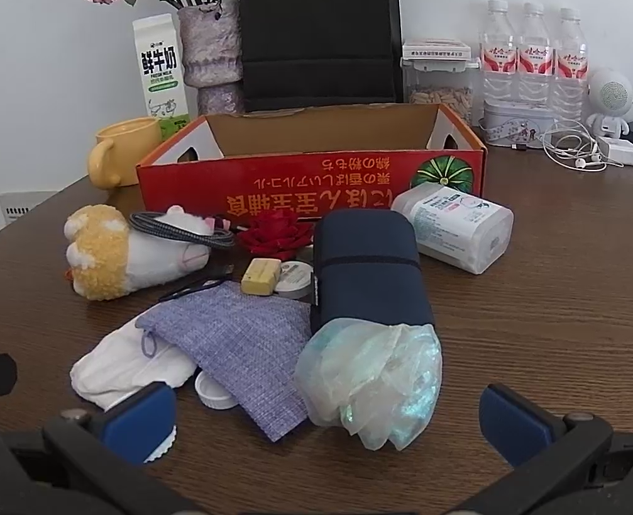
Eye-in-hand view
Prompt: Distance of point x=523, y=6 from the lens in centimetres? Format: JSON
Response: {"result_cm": 64.1}

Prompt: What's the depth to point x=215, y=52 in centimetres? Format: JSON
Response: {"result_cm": 72.7}

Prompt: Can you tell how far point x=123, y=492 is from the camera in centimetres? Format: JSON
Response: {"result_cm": 5.9}

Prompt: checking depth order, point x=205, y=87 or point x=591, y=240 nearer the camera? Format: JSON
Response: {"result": "point x=591, y=240"}

